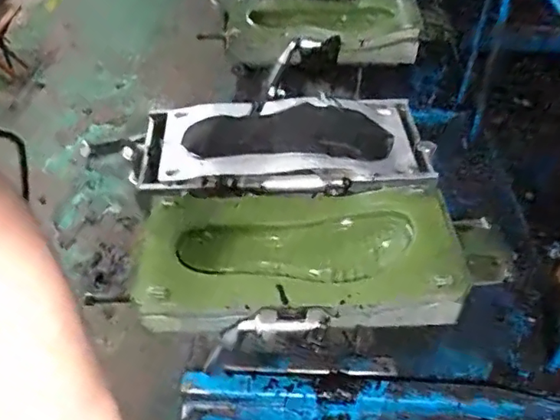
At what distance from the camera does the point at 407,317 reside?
0.632 metres

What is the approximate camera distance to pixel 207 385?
0.693 meters

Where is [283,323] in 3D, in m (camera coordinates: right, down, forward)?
(0.004, 0.122, 0.588)

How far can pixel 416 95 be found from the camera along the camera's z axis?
1.098 metres

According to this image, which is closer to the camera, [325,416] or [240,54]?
[325,416]

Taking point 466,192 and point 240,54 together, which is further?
point 240,54

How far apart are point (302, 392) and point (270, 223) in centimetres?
21.7

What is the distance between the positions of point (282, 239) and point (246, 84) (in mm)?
649

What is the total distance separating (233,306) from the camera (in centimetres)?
62.6

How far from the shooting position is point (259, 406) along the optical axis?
691 mm

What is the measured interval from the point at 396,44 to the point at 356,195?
45.3cm

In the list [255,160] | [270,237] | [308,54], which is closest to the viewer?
[270,237]

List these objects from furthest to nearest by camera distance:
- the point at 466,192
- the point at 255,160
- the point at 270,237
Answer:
the point at 466,192, the point at 255,160, the point at 270,237

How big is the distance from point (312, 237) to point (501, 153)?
43.4 centimetres

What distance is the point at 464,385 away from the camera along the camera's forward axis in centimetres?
70.9

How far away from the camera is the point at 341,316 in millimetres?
636

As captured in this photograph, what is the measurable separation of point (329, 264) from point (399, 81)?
0.520 meters

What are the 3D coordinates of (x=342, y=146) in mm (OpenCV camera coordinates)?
(90, -92, 801)

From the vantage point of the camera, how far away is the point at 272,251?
2.324ft

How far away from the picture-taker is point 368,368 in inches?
29.11

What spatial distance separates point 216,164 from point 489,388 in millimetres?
468

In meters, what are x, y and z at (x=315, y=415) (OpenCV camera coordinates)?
(0.044, 0.256, 0.686)

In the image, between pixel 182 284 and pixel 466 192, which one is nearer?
pixel 182 284
